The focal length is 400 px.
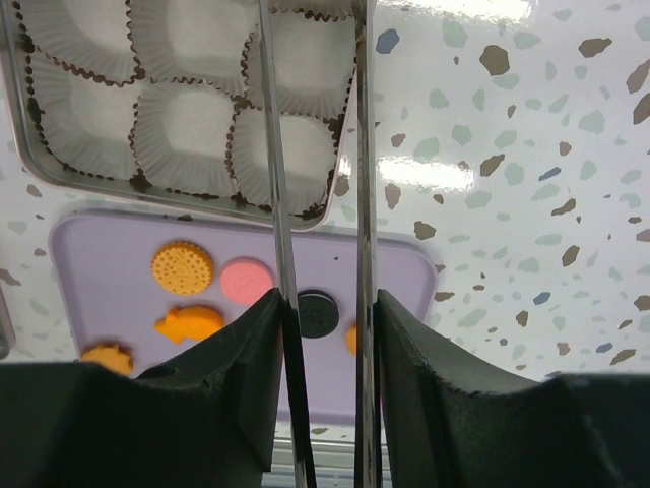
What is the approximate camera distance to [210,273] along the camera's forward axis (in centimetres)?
32.0

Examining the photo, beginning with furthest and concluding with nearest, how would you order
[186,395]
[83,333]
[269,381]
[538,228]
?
[83,333] > [538,228] > [269,381] > [186,395]

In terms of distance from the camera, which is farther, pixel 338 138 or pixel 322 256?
pixel 322 256

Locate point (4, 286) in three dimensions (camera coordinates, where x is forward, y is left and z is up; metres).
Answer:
(0.338, 0.281, -0.031)

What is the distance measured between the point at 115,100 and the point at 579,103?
30.8cm

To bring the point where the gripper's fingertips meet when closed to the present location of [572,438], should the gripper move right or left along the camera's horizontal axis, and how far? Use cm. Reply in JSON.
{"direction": "right", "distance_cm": 2.2}

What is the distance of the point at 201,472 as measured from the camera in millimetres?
61

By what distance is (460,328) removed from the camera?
1.216 ft

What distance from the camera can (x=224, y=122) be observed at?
0.263 m

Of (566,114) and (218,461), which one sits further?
(566,114)

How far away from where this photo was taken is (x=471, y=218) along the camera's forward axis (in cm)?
31.2

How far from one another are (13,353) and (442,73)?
449 millimetres

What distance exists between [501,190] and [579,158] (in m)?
0.058

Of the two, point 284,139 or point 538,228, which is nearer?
point 284,139

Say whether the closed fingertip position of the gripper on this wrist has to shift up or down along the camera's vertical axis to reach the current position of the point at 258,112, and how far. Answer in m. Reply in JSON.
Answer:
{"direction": "up", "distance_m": 0.107}

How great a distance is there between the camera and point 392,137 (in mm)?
279

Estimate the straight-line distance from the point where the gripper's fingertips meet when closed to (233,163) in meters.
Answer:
0.155

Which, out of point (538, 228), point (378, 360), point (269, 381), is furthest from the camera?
point (538, 228)

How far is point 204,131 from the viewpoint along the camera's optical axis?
266 millimetres

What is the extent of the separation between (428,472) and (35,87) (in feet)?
0.911

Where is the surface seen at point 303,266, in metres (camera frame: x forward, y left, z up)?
(0.329, 0.025, -0.014)

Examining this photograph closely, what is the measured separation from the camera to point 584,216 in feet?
1.026

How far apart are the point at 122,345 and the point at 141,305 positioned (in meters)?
0.055

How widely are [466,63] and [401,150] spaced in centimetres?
6.8

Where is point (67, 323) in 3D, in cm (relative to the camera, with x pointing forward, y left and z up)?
(36.1, 24.3, -6.7)

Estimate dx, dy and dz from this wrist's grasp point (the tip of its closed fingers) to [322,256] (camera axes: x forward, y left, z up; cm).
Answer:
(17.5, 0.7, 1.3)

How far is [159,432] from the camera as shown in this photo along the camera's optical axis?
0.047 meters
